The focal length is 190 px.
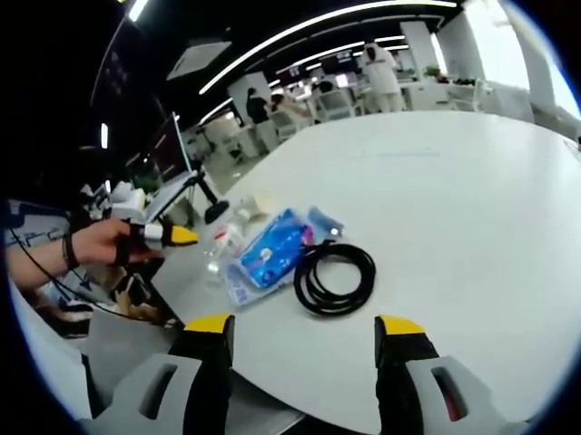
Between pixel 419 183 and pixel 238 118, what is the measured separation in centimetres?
493.9

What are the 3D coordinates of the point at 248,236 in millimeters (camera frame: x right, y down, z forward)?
(-115, 25, 420)

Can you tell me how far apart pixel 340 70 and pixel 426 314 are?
3668 millimetres

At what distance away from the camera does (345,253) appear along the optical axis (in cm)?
26.9

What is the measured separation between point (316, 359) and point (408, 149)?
1.802 ft

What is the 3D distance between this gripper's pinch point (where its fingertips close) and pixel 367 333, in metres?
0.107

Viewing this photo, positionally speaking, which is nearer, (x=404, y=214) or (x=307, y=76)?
(x=404, y=214)

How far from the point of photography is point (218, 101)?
386.1 cm

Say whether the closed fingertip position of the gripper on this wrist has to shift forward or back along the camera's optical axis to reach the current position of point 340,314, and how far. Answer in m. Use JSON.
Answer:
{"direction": "forward", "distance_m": 0.080}

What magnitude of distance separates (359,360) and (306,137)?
0.979 m

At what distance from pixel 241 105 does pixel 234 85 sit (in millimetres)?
585

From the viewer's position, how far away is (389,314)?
188 mm

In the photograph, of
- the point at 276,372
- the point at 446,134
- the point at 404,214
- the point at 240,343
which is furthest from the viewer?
the point at 446,134

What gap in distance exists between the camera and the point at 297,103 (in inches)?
101.75

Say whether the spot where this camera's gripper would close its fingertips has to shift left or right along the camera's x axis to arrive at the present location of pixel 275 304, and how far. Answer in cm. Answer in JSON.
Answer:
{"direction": "left", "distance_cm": 4.6}

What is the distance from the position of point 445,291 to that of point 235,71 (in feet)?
17.194

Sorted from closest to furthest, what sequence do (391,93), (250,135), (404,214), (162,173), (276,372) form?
(276,372)
(404,214)
(162,173)
(391,93)
(250,135)

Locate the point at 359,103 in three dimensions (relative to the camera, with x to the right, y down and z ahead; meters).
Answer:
(0.956, -1.949, 2.498)

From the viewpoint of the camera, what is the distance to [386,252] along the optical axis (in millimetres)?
255

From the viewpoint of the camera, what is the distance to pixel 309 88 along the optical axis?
2917mm

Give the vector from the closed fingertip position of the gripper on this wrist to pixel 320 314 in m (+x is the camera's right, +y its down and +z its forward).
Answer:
(0.015, 0.054, 0.090)

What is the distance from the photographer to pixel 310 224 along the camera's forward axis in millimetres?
320

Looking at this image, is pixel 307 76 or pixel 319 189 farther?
pixel 307 76

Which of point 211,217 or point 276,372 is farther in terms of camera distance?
point 211,217

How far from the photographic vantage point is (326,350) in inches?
7.28

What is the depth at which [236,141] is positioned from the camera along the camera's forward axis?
3844 millimetres

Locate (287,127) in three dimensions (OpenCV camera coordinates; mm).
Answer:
(-193, -1536, 2700)
